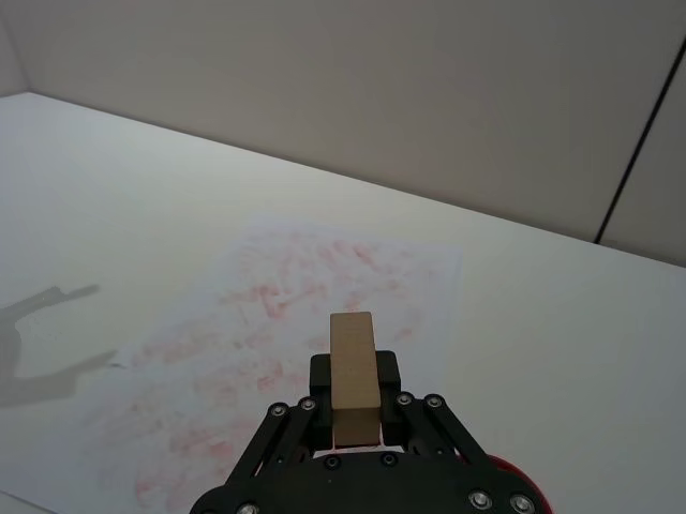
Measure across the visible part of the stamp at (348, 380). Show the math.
True span: about 1.7 cm
Edge pixels: (330, 381), (378, 379)
Apparent span = sqrt((378 - 330)^2 + (381 - 379)^2) = 48 px
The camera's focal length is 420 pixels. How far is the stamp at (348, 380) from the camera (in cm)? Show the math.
Distance from the camera = focal length * true span / apparent span = 420 * 1.7 / 48 = 14.9 cm
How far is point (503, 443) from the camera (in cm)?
23.8
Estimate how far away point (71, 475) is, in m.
0.210
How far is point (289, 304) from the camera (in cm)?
31.8
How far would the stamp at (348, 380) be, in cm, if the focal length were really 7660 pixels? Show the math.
Distance from the camera = focal length * true span / apparent span = 7660 * 1.7 / 48 = 271.3 cm
